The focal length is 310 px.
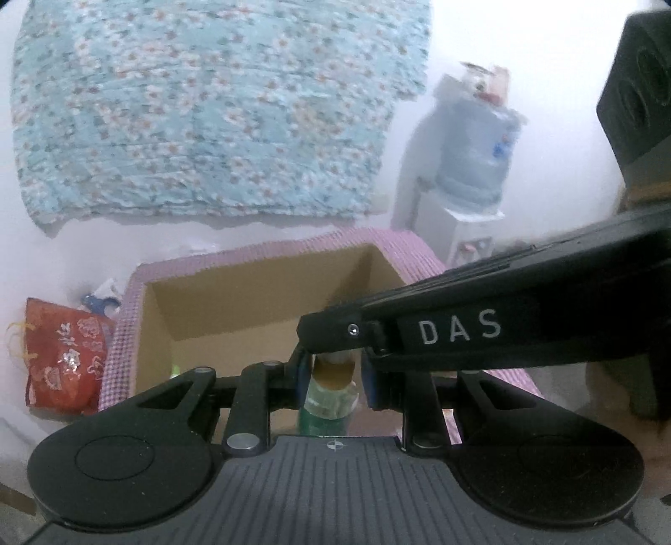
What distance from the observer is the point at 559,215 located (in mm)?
1618

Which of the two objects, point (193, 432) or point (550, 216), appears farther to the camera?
point (550, 216)

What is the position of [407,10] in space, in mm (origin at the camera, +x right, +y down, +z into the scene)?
(216, -821, 696)

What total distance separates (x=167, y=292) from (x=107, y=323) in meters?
0.624

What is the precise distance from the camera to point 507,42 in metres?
0.841

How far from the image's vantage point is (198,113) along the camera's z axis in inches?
28.31

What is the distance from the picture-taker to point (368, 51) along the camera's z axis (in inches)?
30.02

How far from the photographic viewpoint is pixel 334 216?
3.620 feet

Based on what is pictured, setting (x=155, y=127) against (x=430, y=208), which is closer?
(x=155, y=127)

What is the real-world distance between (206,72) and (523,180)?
1433 millimetres

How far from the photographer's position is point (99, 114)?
59.2 cm

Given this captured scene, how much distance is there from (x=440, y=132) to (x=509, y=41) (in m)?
0.530

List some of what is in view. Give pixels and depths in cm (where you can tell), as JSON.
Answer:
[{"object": "cardboard box", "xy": [252, 306], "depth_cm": 40.2}, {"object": "small clear bottle", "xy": [331, 398]}]

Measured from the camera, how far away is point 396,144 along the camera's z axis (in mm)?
1004

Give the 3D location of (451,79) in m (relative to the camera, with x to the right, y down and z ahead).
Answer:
(0.400, -0.694, 0.897)

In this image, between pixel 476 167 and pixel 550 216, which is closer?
pixel 476 167

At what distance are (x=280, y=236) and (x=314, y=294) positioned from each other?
0.698m

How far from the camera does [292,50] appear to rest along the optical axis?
2.290 feet
